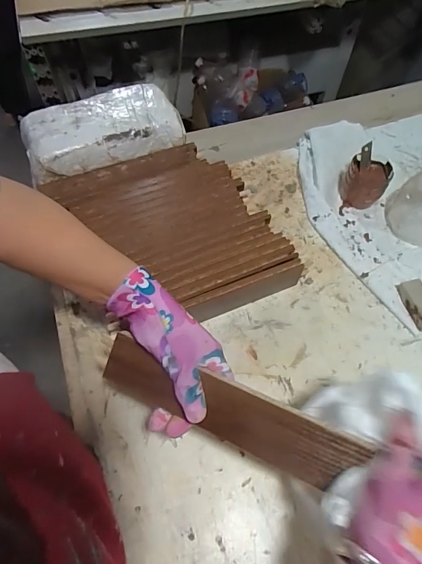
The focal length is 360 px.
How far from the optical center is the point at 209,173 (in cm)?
58.7

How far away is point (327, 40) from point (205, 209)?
1.428 metres

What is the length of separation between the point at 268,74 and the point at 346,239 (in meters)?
1.284

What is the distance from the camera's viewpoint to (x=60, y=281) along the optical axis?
1.152 feet

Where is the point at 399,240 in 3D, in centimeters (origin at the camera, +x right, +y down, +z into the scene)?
(30.2, -6.7, 58.0)

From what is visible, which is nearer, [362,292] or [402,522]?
[402,522]

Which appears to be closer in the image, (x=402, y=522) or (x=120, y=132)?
(x=402, y=522)

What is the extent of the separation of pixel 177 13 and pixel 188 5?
0.056 m

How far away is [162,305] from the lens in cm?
33.4

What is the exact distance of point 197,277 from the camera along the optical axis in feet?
1.577

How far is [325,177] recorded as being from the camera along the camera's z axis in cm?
64.7

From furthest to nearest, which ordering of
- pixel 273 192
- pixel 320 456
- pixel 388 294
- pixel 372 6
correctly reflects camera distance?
pixel 372 6
pixel 273 192
pixel 388 294
pixel 320 456

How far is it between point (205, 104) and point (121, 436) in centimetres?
145.0

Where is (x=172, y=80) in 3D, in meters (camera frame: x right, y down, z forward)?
(-0.170, -0.884, 1.590)

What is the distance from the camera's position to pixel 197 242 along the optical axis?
511 millimetres

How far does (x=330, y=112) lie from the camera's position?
0.765 m

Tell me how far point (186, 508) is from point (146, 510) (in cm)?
4.2

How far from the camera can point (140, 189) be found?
0.565 metres

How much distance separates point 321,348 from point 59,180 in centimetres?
46.8

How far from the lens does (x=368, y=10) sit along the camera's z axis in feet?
4.702

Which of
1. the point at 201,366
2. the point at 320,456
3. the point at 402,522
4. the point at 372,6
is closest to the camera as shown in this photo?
the point at 402,522

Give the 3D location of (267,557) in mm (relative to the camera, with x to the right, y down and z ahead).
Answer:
(58, 282, 371)

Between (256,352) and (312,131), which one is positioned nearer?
(256,352)
